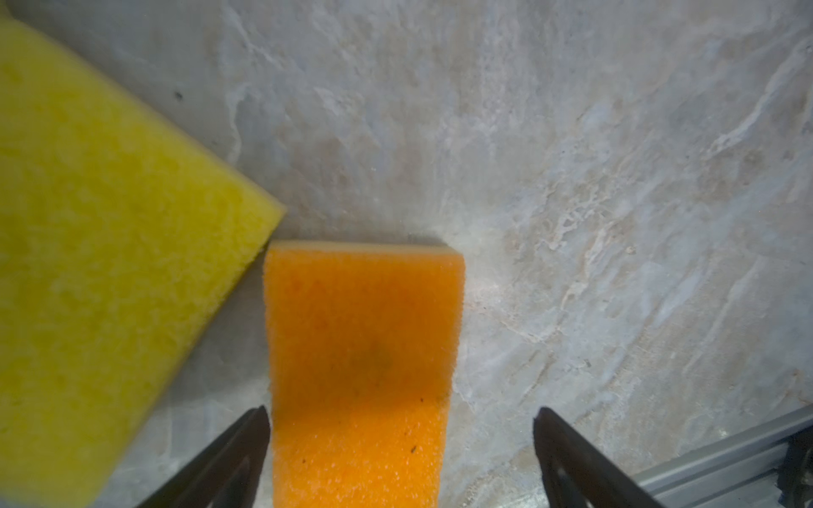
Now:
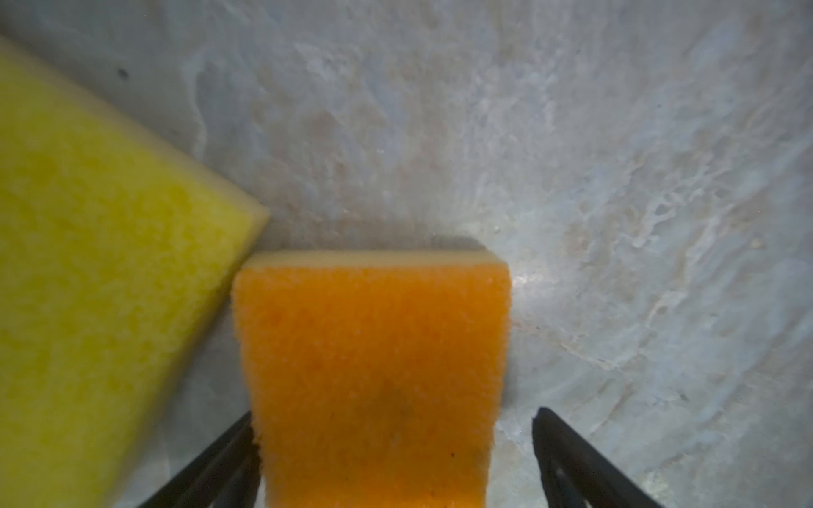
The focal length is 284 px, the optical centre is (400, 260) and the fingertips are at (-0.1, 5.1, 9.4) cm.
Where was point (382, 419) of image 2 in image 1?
[370, 370]
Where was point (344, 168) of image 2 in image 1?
[345, 180]
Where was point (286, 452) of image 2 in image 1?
[294, 397]
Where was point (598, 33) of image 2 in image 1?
[523, 101]
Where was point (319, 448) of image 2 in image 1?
[320, 394]
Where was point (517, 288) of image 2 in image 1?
[470, 276]
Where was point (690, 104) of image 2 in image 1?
[582, 152]
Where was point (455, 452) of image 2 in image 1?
[423, 397]
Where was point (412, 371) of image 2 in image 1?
[394, 331]
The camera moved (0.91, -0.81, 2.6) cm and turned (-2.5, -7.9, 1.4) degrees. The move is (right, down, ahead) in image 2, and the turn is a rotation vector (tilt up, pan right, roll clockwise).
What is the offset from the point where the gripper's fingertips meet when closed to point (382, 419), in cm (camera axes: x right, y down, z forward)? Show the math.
In image 1: (370, 370)
Lens distortion: small
Without the rotation = (370, 370) rotated by (2.5, 7.9, -1.4) degrees = (412, 356)
Shift in y = 356 - 419 = -63 px
Pixels from centre = 356 - 260 = 96 px
Depth = (focal length * move down - pixels from centre * move ahead) / shift = (284 * (-0.81) - 96 * 2.6) / (-63) = (-230.04 - 249.6) / (-63) = -479.64 / (-63) = 7.6 cm
Right of the camera ≈ -0.5 cm
Down from the camera ≈ 4.0 cm
From the fingertips = (right, down, depth) - fingertips = (-0.5, 4.0, 7.6) - (-0.1, 5.1, 9.4) = (-0.4, -1.1, -1.8) cm
Between the fingers? maybe
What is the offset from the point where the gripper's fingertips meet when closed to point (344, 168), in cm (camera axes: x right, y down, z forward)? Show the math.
In image 1: (345, 180)
Lens distortion: small
Without the rotation = (345, 180) rotated by (2.5, 7.9, -1.4) degrees = (382, 169)
Shift in x = 382 - 344 = 38 px
Pixels from centre = 382 - 400 = -18 px
Depth = (focal length * move right - pixels from centre * move ahead) / shift = (284 * 0.91 - (-18) * 2.6) / 38 = (258.44 - (-46.8)) / 38 = 305.24 / 38 = 8.0 cm
Right of the camera ≈ -1.6 cm
Down from the camera ≈ -2.4 cm
From the fingertips = (right, down, depth) - fingertips = (-1.6, -2.4, 8.0) - (-0.1, 5.1, 9.4) = (-1.5, -7.5, -1.4) cm
Between the fingers? no
